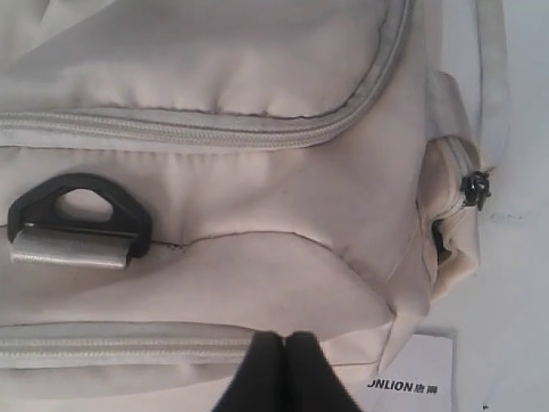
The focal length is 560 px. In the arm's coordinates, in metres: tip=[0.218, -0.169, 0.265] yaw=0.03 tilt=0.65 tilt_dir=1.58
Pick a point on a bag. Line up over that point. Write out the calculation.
Bag: at (217, 140)
Where the gripper would land: (271, 386)
Error right in the image ≈ -0.022 m
Error up in the image ≈ 0.083 m
Image right, in the arm's axes = (cos(yaw), sin(yaw)) = (cos(0.03), sin(0.03)) = (1.000, 0.030)
Image up, in the arm's axes = (-sin(yaw), cos(yaw)) = (-0.030, 1.000)
Move = error right * image right + error up * image up = -0.022 * (1.000, 0.030) + 0.083 * (-0.030, 1.000) = (-0.024, 0.082) m
Target = tip + move = (0.218, -0.169) + (-0.024, 0.082) = (0.194, -0.087) m
Distance to move = sqrt((-0.024)^2 + 0.082^2) = 0.085 m
Lined up before moving (within 0.02 m)? 0.085 >= 0.02, so no
